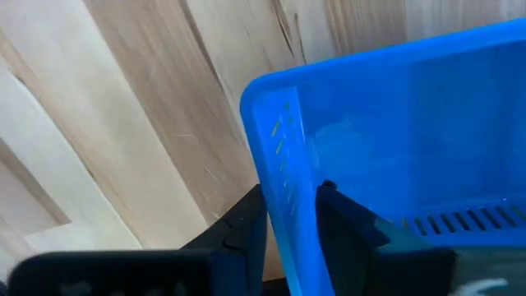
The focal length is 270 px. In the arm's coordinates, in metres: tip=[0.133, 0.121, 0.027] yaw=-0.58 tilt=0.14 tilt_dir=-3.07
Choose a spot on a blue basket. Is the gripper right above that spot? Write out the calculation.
Blue basket: at (393, 120)
Spot straight below the gripper: (294, 155)
Error right in the picture ≈ 0.048 m
Error up in the picture ≈ 0.020 m
Picture right, in the arm's axes = (cos(yaw), sin(yaw)) = (cos(-0.58), sin(-0.58)) = (0.836, -0.548)
Picture up, in the arm's axes = (-sin(yaw), cos(yaw)) = (0.548, 0.836)
Move = error right * picture right + error up * picture up = 0.048 * (0.836, -0.548) + 0.020 * (0.548, 0.836) = (0.051, -0.010) m
New position = tip + move = (0.133, 0.121) + (0.051, -0.010) = (0.184, 0.111) m
Length of the move = sqrt(0.051^2 + (-0.010)^2) = 0.052 m
Lined up (within 0.02 m)? 0.052 >= 0.02, so no
